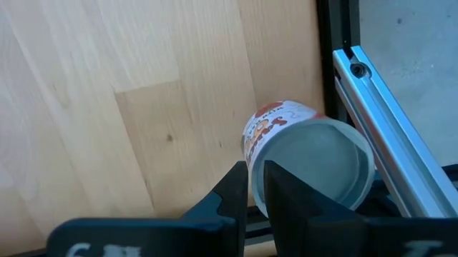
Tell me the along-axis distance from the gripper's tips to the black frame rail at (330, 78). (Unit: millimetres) 68
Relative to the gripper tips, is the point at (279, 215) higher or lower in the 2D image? lower
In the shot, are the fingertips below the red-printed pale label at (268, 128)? yes
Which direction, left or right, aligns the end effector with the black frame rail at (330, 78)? right
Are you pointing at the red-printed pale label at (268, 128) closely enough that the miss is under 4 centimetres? yes
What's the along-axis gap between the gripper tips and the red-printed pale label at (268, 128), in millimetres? 19
